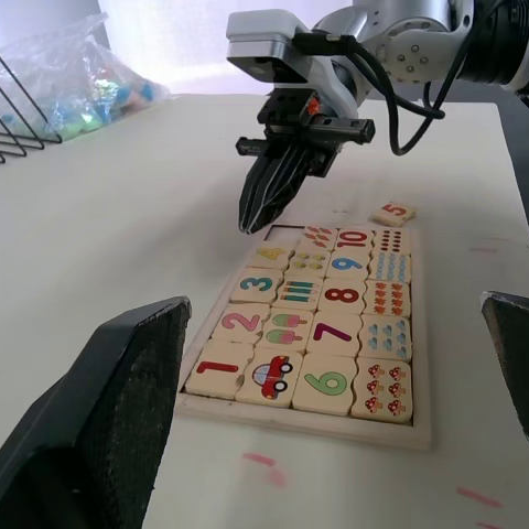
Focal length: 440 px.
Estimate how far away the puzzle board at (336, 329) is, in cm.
26.1
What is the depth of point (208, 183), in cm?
45.5
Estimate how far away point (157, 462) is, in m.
0.079
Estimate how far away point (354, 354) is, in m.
0.234
